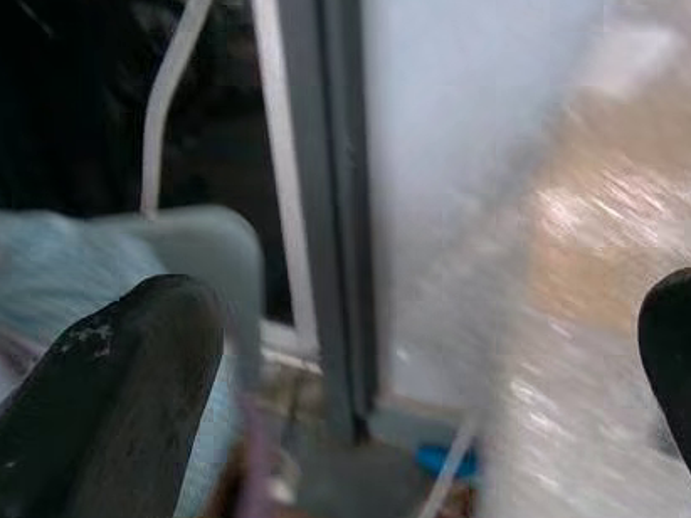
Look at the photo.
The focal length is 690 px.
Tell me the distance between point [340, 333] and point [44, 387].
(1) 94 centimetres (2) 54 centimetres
(1) 94 centimetres
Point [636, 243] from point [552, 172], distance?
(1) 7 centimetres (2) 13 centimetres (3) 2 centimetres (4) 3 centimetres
(4) 3 centimetres
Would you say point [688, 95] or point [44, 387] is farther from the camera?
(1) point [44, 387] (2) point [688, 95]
(2) point [688, 95]
